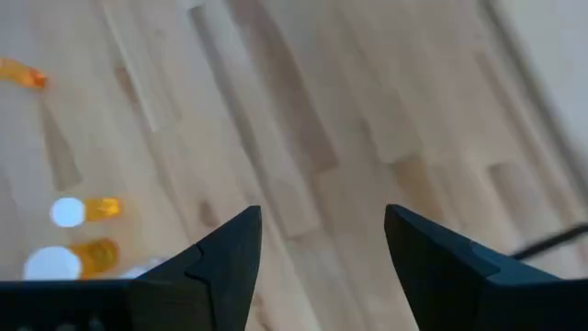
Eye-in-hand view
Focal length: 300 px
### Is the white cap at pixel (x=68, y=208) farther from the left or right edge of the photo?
right

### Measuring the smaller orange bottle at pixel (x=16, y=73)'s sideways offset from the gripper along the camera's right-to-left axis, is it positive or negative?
positive

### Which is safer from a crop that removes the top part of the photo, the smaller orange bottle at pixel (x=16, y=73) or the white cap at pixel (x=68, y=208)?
the white cap

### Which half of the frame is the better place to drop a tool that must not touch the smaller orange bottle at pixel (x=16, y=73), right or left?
right

